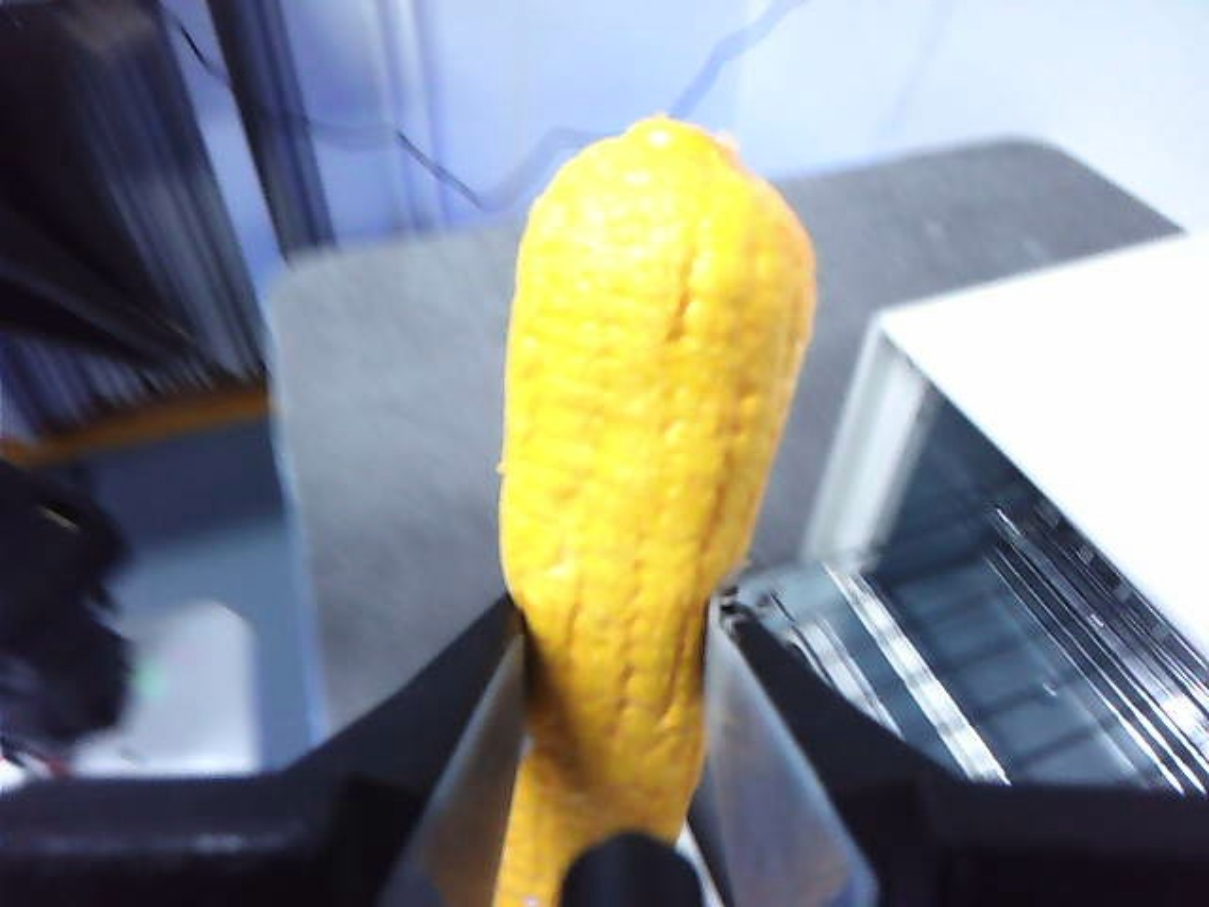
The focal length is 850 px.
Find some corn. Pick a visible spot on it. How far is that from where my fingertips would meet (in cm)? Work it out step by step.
Where the fingertips would meet: pixel (618, 615), depth ≈ 13.4 cm
Corn: pixel (643, 475), depth ≈ 10.8 cm
Ahead = object depth - fingertip depth = 10.8 - 13.4 = -2.6 cm
Right of the fingertips ≈ 0.3 cm
Down from the fingertips ≈ -2.3 cm
Distance = √(ahead² + right² + down²) = √((-2.6)² + 0.3² + (-2.3)²) = 3.5 cm
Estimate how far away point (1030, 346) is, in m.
0.322
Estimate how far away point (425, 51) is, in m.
1.061
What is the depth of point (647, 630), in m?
0.114
